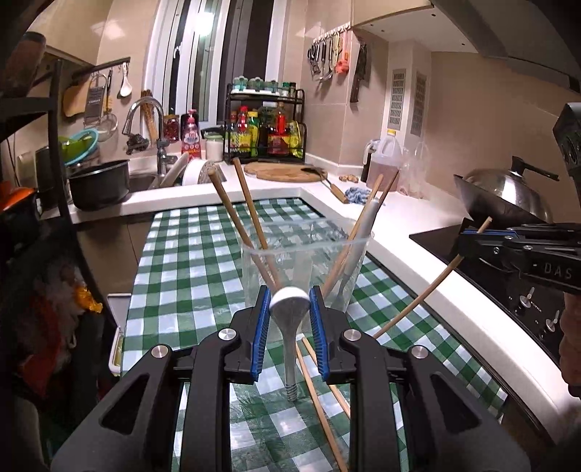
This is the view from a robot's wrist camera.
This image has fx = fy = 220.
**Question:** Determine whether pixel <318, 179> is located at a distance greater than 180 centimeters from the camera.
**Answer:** no

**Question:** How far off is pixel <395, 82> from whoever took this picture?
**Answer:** 73.0 centimeters

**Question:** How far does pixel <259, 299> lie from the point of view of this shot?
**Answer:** 10.7 centimeters

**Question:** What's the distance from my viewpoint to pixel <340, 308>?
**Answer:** 28.8 centimeters

